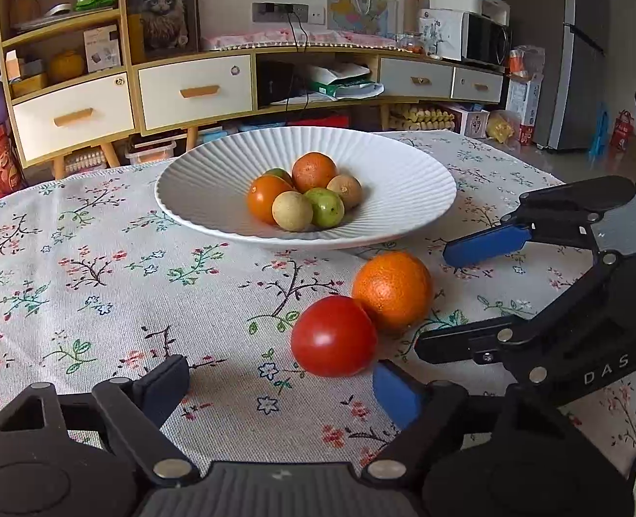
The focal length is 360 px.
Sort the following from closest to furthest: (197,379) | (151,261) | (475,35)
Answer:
(197,379) < (151,261) < (475,35)

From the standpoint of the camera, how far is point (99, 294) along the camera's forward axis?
7.25 inches

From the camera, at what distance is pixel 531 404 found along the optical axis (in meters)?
0.074

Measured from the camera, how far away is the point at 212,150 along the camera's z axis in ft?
0.960

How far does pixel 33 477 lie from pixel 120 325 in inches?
5.41

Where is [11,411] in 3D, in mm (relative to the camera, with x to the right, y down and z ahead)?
(-73, 36, 58)

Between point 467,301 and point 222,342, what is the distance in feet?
0.452

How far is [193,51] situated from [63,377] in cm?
130.1

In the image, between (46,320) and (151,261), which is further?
(151,261)

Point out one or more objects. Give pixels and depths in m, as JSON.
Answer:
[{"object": "orange", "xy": [392, 290], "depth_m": 0.160}, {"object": "white ribbed plate", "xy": [204, 181], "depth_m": 0.262}, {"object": "drawer cabinet", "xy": [195, 90], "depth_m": 0.982}, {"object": "red tomato", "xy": [333, 336], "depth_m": 0.144}]

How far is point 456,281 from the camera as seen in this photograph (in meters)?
0.214

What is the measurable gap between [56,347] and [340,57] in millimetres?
1504

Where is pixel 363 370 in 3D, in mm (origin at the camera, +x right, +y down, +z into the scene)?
(21, 50, 159)

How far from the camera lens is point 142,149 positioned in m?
1.041

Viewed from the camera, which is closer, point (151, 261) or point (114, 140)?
point (151, 261)

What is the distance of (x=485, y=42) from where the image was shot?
57.68 inches

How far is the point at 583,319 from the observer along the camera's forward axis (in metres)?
0.111

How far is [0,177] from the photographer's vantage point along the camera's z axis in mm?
763
